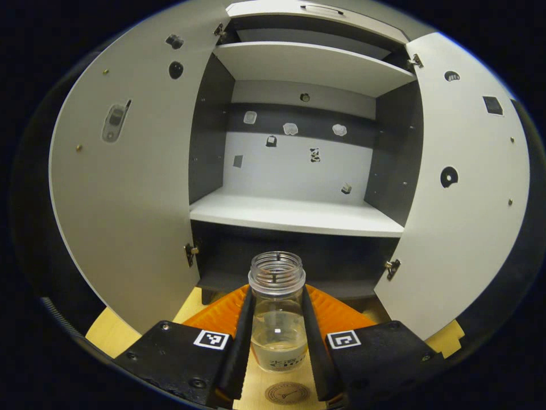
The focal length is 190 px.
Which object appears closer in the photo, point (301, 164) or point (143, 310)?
point (143, 310)

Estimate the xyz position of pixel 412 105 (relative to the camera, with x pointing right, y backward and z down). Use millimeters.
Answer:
(333, -278, -277)

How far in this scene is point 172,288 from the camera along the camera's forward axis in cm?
27.0

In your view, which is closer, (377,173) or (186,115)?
(186,115)

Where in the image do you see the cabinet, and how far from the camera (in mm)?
(296, 213), 386 mm

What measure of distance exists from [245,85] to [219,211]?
472 mm

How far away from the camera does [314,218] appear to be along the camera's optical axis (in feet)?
1.212

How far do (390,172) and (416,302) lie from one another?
0.372 metres

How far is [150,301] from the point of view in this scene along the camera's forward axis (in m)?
0.198

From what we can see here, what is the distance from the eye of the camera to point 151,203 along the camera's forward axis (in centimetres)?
21.5

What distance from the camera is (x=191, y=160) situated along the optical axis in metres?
0.344

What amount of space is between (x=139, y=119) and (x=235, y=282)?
0.415 meters

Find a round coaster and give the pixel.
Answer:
(288,393)

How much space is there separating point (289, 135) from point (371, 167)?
297 millimetres

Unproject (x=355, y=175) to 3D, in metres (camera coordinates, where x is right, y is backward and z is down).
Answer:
(0.276, -0.562, -0.113)

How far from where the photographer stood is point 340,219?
36.9 centimetres

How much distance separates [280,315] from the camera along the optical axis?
0.369ft

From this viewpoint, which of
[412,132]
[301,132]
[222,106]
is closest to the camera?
[412,132]

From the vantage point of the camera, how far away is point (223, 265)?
45.2cm
